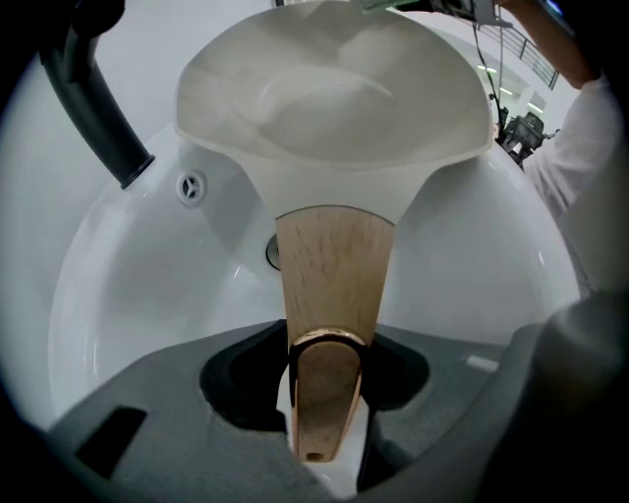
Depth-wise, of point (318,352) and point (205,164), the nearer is point (318,352).
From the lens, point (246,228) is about 6 inches away.
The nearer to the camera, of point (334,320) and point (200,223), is point (334,320).
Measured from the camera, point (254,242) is 7 inches away.
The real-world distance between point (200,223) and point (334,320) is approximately 5 inches.
